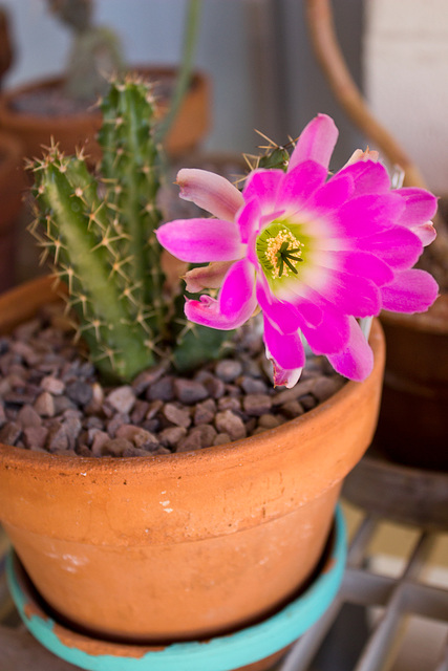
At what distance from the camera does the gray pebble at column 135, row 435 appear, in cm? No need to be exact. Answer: 39 cm
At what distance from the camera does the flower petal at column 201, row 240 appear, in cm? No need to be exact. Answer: 34 cm
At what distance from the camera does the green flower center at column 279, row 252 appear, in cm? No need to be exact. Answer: 35 cm
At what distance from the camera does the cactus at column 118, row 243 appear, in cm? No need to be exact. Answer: 45 cm
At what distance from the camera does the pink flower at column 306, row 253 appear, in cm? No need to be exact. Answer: 35 cm
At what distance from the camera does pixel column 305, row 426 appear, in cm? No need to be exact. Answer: 38 cm
